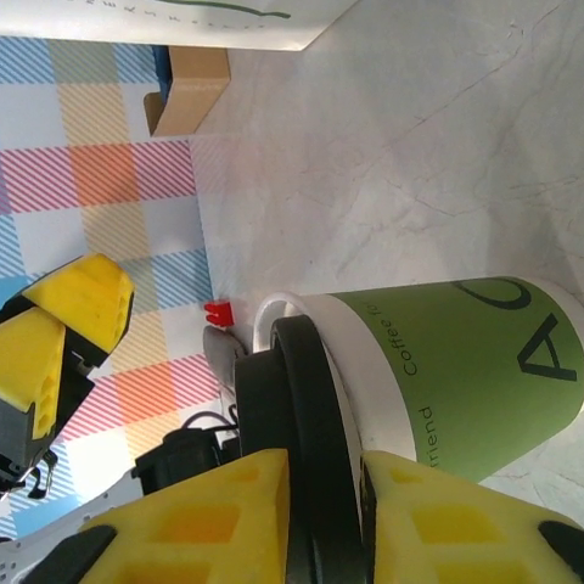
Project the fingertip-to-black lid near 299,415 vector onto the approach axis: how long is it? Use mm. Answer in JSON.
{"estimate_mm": 17}
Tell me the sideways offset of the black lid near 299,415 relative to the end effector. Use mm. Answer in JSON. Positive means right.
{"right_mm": -5}
